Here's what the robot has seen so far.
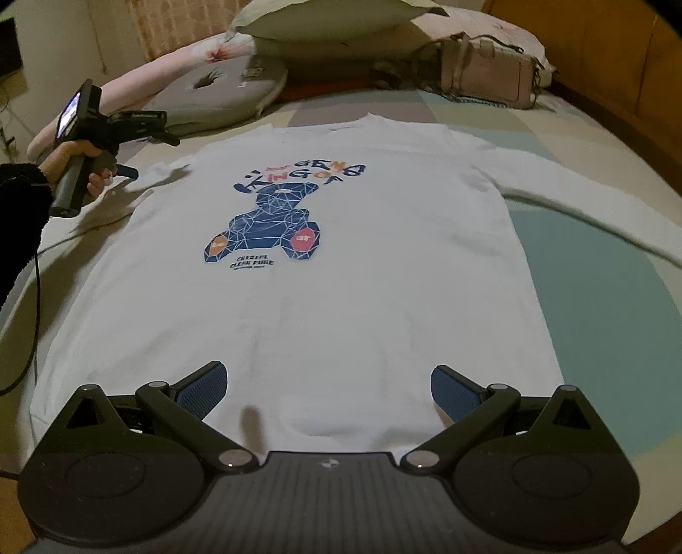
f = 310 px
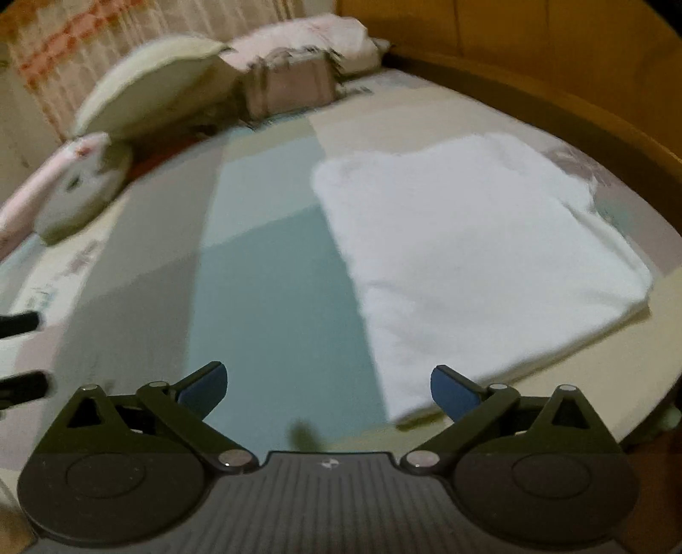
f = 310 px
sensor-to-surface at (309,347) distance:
19.1cm
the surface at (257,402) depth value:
17.4cm
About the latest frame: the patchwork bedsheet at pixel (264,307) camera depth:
22.5cm
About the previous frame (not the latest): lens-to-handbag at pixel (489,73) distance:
47.7cm
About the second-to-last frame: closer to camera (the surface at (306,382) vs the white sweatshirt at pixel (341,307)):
the surface at (306,382)
